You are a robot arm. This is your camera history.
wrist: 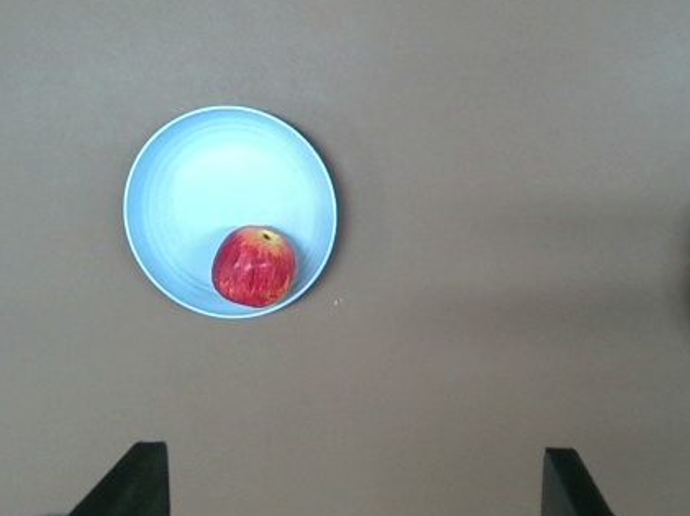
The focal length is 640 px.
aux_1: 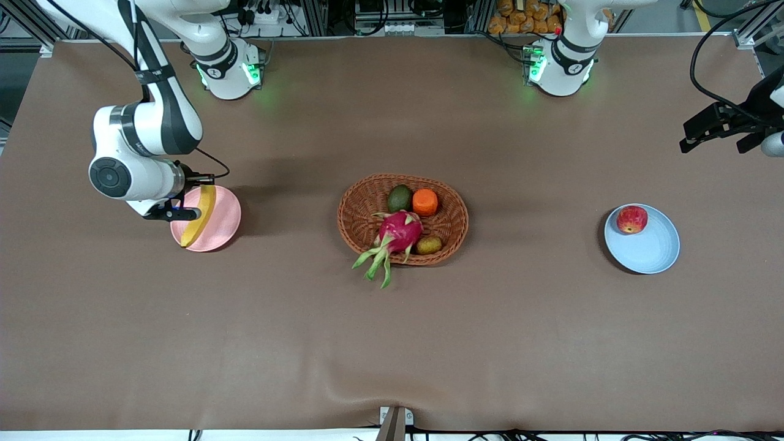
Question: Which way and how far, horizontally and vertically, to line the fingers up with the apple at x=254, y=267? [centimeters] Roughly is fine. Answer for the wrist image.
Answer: left: 11, then up: 1

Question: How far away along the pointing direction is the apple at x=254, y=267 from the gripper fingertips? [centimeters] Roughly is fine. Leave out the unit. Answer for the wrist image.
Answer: 39

